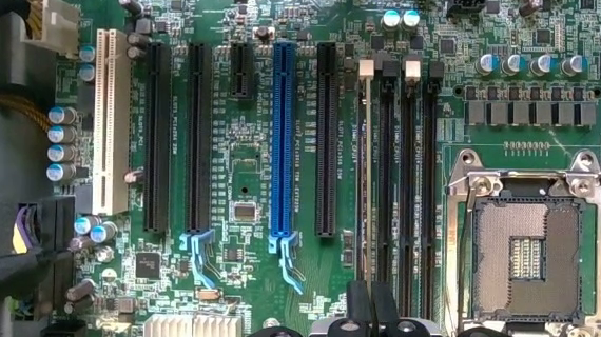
Query: gripper aperture needed for the processor socket?
Options: 2.3 centimetres | 4.9 centimetres
Result: 4.9 centimetres
Query: Tell me the distance between the camera and the processor socket.
Options: 33.0 centimetres | 19.5 centimetres
Result: 19.5 centimetres
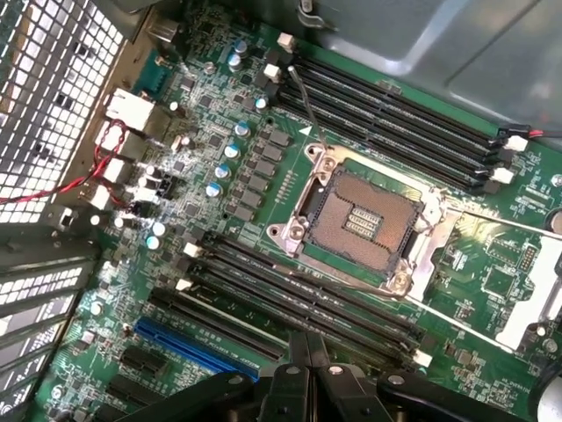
Query: gripper aperture needed for the empty CPU socket?
Options: 10.7 centimetres | 5.7 centimetres
Result: 5.7 centimetres
Query: Tell me the distance between the camera and the empty CPU socket.
Options: 21.6 centimetres | 11.7 centimetres
Result: 21.6 centimetres
